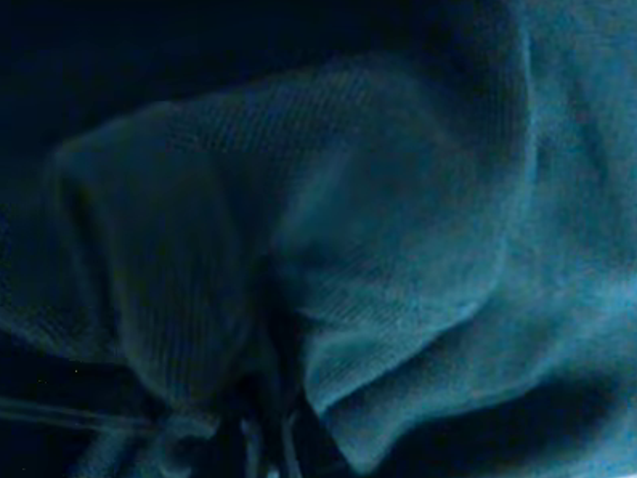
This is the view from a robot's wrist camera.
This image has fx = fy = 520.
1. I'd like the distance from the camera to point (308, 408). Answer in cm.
It's about 8.4 cm away.
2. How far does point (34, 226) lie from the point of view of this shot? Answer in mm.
It's about 103 mm away.
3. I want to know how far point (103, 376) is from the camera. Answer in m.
The depth is 0.113 m.
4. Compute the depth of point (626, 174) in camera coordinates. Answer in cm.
The depth is 13.7 cm.
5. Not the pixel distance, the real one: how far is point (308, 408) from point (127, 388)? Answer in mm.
Approximately 51 mm.
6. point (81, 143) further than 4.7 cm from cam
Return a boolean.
True
